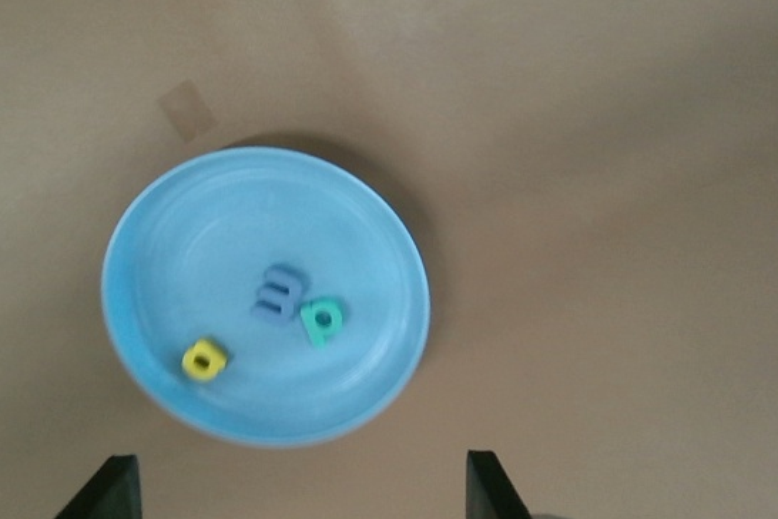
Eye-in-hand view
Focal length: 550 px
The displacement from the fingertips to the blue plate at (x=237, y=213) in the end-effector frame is 5.2 cm left, 7.2 cm up and 17.5 cm forward.
